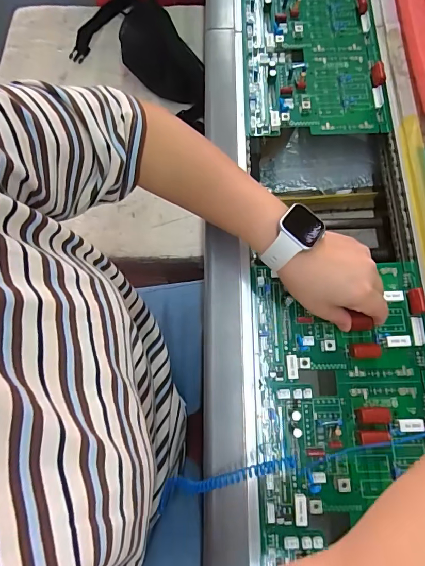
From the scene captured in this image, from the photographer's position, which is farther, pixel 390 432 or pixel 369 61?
pixel 369 61

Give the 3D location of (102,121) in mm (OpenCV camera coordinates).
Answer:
(-93, -140, 327)

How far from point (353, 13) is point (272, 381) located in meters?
0.49

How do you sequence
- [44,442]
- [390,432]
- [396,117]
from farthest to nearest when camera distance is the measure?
[396,117] > [390,432] > [44,442]

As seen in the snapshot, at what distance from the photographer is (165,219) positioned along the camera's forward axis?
2.188 ft

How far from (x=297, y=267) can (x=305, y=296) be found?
0.03m

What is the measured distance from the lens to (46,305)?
0.26 meters

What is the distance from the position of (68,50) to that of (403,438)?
2.849 ft

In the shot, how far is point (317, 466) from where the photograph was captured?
370 mm

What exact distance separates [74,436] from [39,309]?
0.259ft

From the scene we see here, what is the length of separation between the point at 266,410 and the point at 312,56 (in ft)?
1.42

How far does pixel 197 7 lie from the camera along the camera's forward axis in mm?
768

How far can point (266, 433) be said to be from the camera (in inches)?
15.05

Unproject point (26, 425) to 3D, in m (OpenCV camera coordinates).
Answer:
(-0.100, 0.075, 0.226)

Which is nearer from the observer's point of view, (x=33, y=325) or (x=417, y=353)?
(x=33, y=325)

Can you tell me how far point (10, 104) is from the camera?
0.27 m

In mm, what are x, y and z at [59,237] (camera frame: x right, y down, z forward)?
(-115, -36, 301)

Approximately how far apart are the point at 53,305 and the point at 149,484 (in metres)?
0.14

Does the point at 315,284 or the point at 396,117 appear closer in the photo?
the point at 315,284

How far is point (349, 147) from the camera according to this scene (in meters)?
0.52

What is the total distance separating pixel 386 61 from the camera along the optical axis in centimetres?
45.1

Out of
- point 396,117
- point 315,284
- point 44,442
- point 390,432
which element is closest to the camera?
point 44,442

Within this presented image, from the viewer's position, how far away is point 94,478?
0.25m
